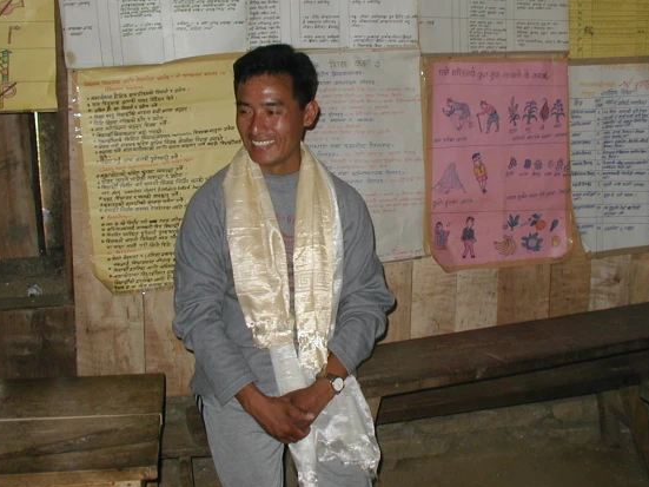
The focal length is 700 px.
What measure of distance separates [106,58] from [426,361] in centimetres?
167

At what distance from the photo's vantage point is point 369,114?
2861mm

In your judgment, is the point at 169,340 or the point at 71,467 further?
the point at 169,340

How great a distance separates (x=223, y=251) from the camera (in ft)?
7.44

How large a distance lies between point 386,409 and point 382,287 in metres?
0.91

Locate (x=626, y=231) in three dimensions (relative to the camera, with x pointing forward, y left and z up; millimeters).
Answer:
(3342, -1446, 57)

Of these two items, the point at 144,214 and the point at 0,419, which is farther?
the point at 144,214

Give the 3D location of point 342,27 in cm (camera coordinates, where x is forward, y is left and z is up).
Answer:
(276, -7, 86)

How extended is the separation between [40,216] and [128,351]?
68 cm

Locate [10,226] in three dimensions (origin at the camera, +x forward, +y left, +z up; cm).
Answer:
(290, 130, 7)

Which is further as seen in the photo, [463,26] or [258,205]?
[463,26]

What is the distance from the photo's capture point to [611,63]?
125 inches

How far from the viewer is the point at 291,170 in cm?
238

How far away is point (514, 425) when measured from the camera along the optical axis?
143 inches

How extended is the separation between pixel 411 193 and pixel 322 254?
2.72 ft

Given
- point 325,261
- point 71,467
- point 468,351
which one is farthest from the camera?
point 468,351

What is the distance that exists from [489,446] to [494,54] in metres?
1.94

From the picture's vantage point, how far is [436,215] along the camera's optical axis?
3043mm

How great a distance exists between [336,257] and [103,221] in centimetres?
95

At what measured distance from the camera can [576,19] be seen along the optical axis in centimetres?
308

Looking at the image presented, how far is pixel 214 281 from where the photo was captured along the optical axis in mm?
2256

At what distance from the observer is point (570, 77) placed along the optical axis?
123 inches

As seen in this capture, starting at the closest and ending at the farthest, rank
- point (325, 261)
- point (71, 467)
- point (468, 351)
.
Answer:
1. point (71, 467)
2. point (325, 261)
3. point (468, 351)
